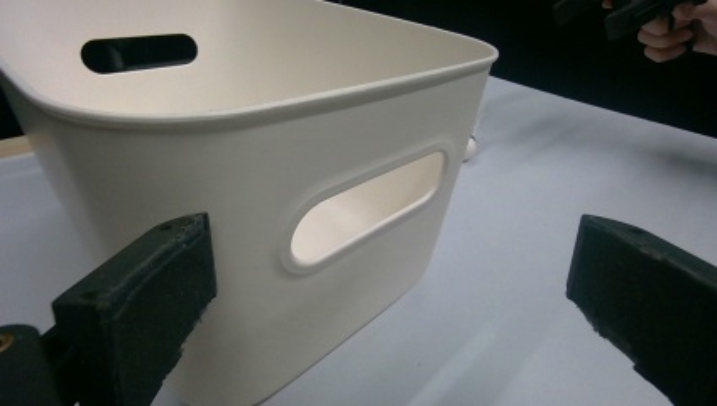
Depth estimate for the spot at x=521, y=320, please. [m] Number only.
0.226
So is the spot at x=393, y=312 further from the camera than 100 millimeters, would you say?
Yes
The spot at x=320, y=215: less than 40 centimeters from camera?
Yes
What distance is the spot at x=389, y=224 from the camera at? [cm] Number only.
16.2
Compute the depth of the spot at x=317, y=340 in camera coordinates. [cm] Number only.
17.7
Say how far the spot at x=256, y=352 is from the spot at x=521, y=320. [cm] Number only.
16.4
